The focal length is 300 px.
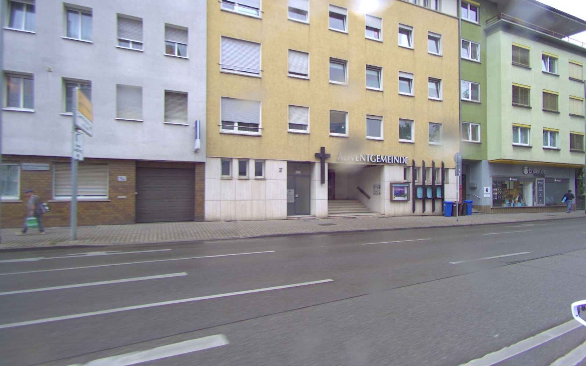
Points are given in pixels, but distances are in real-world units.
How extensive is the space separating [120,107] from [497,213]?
2265 cm

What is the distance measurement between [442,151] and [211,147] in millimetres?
15282

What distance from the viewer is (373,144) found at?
1823cm

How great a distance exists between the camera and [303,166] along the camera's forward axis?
1718 centimetres

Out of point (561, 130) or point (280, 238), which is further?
point (561, 130)

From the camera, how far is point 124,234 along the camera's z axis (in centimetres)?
1039

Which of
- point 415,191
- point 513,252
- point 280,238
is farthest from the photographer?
point 415,191

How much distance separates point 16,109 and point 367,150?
16354 mm

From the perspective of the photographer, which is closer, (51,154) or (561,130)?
(51,154)

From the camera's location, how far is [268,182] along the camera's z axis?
1562cm

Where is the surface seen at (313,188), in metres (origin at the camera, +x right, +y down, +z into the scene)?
(1.04, 0.17, 16.67)

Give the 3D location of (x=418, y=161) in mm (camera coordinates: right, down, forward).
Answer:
(8063, -1497, 19581)

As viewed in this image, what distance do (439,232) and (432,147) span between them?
10313 mm

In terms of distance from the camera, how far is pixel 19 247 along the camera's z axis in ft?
28.1

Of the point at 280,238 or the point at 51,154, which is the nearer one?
the point at 51,154

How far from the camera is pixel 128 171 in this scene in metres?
13.1

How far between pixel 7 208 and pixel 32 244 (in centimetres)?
445

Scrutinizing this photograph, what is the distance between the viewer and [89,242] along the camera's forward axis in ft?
30.4

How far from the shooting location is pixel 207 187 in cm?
1443

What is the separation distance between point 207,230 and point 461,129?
69.4 ft

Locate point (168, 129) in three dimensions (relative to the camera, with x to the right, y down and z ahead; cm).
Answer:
(-570, -243, 1357)

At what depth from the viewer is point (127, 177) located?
1311 cm

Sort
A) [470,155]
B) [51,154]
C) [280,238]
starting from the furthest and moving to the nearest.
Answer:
[470,155], [280,238], [51,154]
